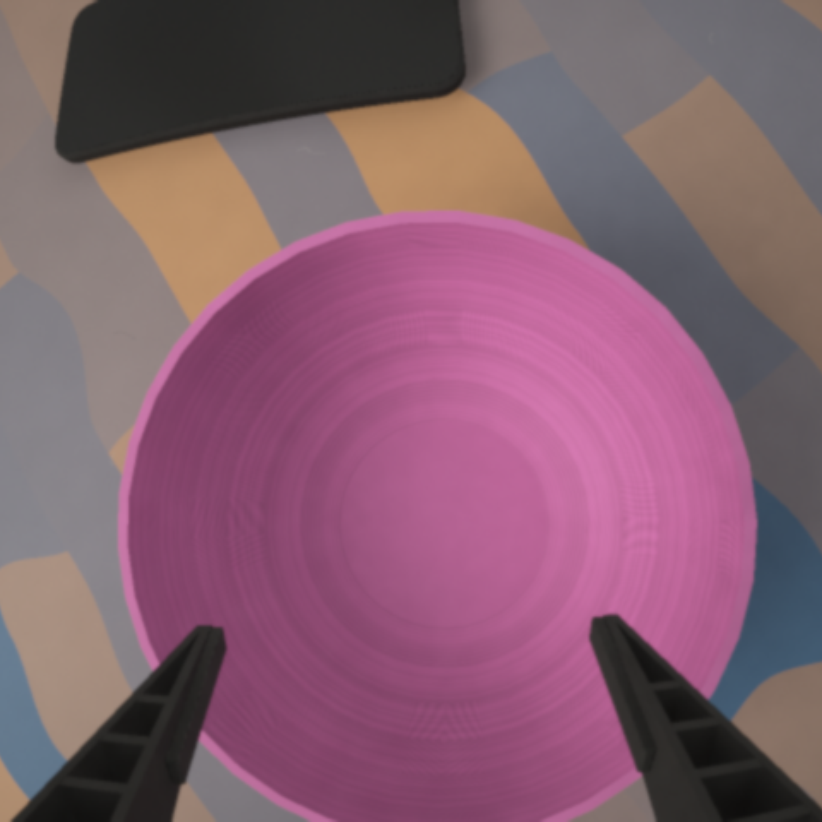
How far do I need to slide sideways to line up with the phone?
left by 5.6 centimeters
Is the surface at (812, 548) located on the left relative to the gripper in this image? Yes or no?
no
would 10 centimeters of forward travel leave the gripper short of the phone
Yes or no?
yes
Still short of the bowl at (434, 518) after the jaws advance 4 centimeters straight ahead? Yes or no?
yes
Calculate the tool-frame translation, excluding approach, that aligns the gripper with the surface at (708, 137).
right by 10.1 centimeters, up by 9.7 centimeters
